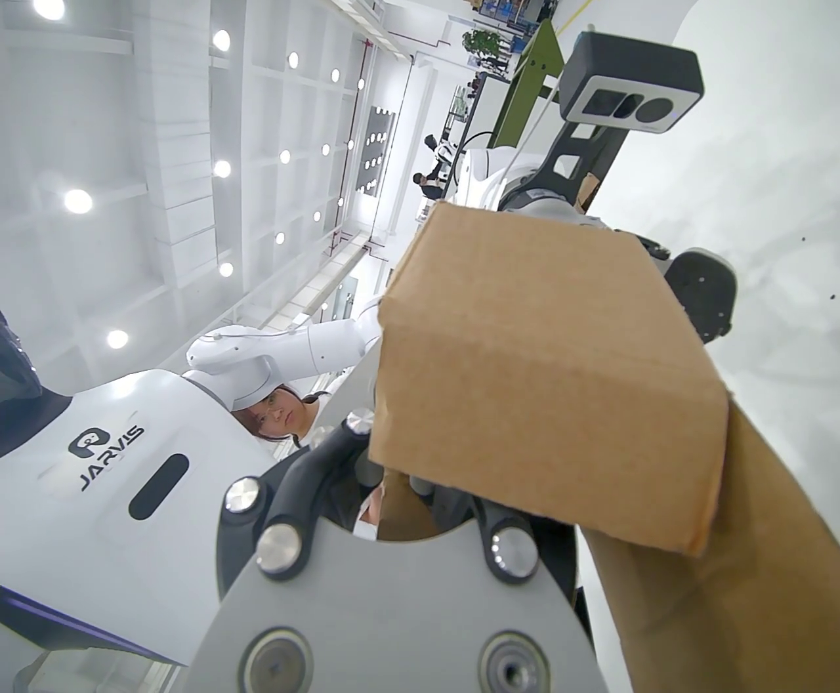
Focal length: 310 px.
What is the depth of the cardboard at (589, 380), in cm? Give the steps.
Real size ≈ 6.3 cm
Opposite edges: (383, 338), (727, 408)
Apparent size = √((727 - 383)² + (408 - 338)²) = 351 px
Depth = focal length · real size / apparent size = 310 · 6.3 / 351 = 5.6 cm
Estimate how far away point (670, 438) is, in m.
0.051
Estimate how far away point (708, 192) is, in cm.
28.1
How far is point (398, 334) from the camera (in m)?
0.060
